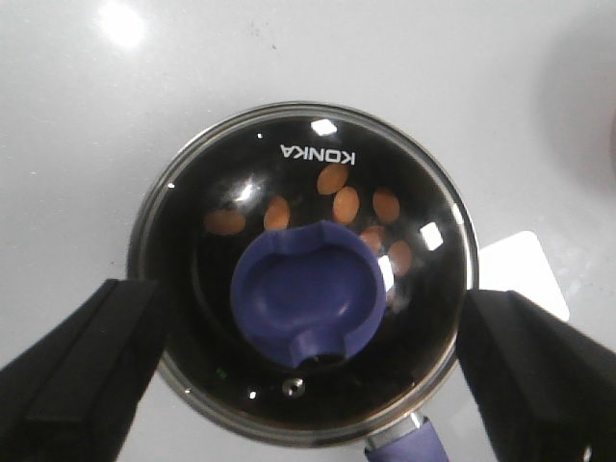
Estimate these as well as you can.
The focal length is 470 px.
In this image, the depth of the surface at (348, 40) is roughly 32 cm.
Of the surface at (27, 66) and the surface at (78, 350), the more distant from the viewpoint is the surface at (27, 66).
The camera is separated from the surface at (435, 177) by 23 cm.
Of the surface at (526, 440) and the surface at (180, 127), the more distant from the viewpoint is the surface at (180, 127).
